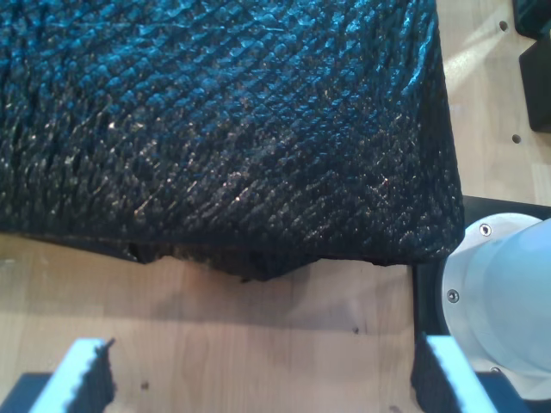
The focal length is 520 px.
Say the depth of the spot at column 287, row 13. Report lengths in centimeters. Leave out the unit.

25.8

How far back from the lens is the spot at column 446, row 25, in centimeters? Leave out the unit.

40.8

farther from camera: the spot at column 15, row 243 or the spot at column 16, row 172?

spot at column 15, row 243

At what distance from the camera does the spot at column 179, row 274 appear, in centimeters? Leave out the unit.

31.5

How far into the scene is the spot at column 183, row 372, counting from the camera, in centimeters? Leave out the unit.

30.2

